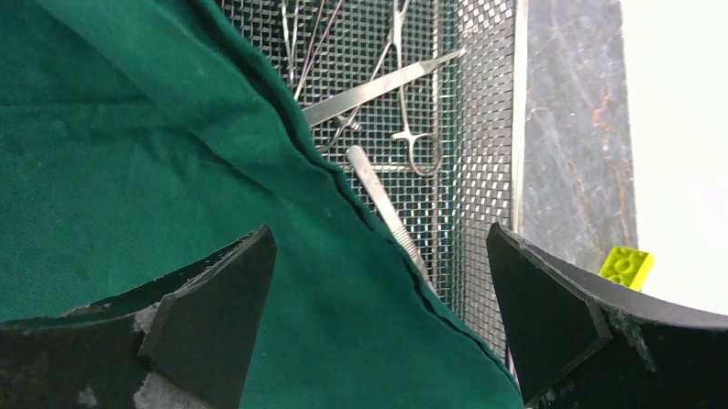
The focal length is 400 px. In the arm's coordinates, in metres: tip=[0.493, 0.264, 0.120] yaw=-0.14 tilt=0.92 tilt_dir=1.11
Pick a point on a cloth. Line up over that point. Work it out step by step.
Cloth: at (158, 156)
Going straight down, the gripper lands at: (334, 218)
Offset right in the picture ~ -0.083 m
Offset up in the picture ~ 0.032 m
Picture right, in the arm's axes = (cos(yaw), sin(yaw)) = (cos(-0.14), sin(-0.14)) = (0.990, -0.140)
Picture up, in the arm's axes = (-sin(yaw), cos(yaw)) = (0.140, 0.990)
Move = offset right * picture right + offset up * picture up = -0.083 * (0.990, -0.140) + 0.032 * (0.140, 0.990) = (-0.078, 0.043) m
Target = tip + move = (0.493, 0.264) + (-0.078, 0.043) = (0.415, 0.307) m
Distance to move = sqrt((-0.078)**2 + 0.043**2) = 0.089 m
Lined up already (within 0.02 m)? 0.089 >= 0.02, so no
